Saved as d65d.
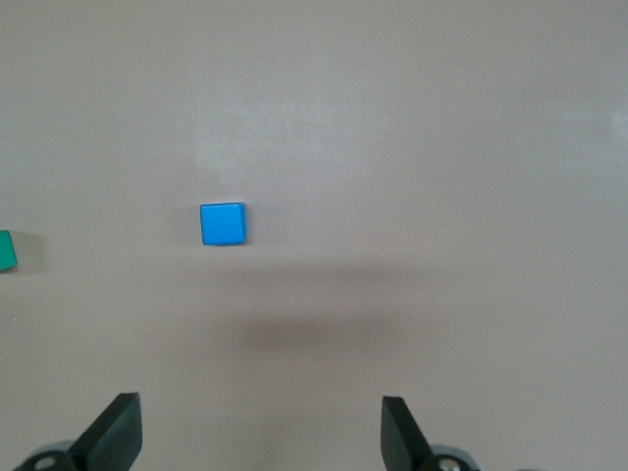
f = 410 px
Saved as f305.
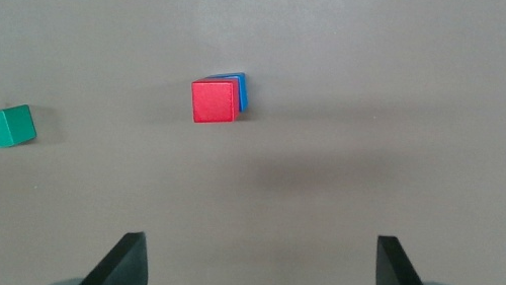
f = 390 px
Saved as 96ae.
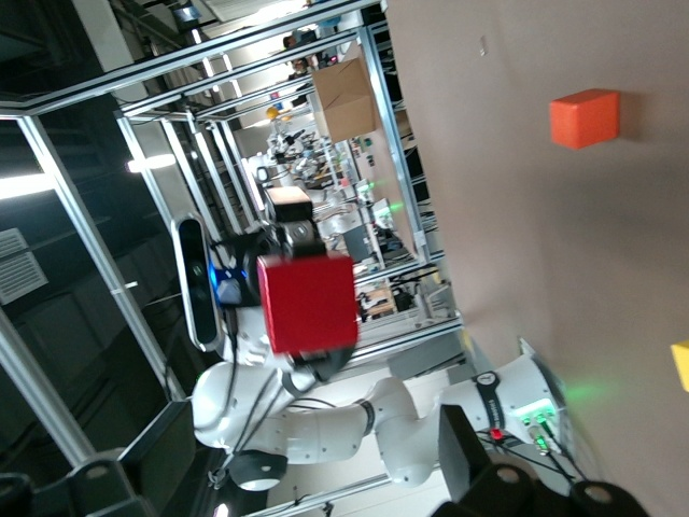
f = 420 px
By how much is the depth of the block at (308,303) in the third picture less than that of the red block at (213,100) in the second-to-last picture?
22.7 cm.
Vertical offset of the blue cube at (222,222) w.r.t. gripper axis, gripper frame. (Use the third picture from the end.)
Up: 6.0 cm.
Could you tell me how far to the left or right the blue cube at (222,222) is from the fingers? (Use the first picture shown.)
Left: 7.0 cm.
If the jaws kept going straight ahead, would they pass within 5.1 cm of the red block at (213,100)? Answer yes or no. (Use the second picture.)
No.
